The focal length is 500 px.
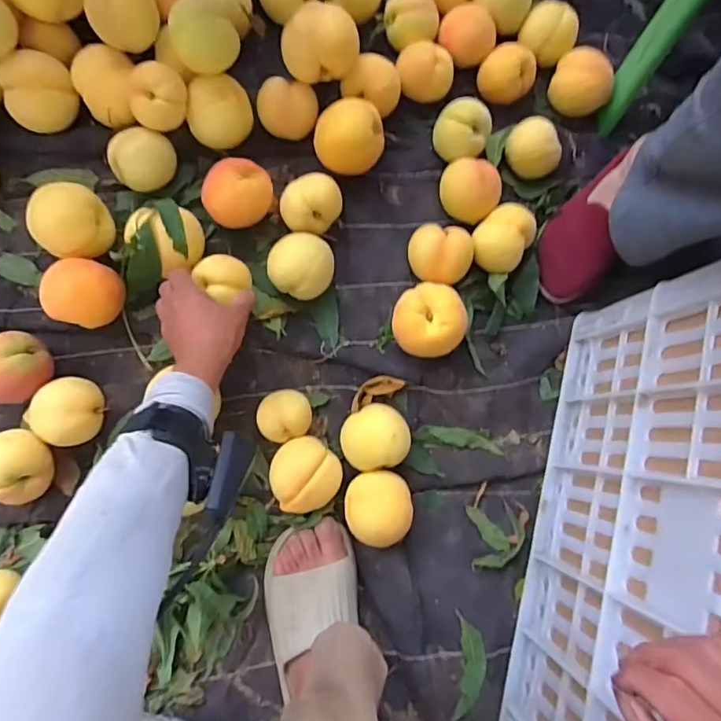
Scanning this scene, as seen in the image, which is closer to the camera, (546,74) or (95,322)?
(95,322)

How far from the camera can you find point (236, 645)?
542 mm

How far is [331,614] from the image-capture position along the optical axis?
19.83 inches

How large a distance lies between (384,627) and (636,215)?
19.34 inches

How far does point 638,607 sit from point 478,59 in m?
0.608

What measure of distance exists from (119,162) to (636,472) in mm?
601

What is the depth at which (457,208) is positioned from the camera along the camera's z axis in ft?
1.907

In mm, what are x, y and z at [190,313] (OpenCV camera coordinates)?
(-159, -44, 465)

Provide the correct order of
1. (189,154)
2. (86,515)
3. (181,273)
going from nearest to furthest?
(86,515)
(181,273)
(189,154)

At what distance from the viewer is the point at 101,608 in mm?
240

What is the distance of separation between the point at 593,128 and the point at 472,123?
0.198 meters

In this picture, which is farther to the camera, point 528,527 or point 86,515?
point 528,527

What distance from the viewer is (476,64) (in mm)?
608

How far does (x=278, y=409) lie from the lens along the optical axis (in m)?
0.533

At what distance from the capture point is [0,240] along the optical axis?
0.565 metres

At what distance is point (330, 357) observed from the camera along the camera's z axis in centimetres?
57.6

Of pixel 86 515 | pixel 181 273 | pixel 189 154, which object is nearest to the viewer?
pixel 86 515

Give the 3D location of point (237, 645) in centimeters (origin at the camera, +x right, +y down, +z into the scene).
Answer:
(-13.2, 30.4, 54.2)

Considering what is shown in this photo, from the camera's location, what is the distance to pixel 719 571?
1.143ft

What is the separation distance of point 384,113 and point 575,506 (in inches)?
19.48

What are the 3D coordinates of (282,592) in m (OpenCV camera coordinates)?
(-0.080, 0.237, 0.519)

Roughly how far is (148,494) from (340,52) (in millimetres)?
486

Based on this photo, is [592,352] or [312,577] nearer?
[312,577]
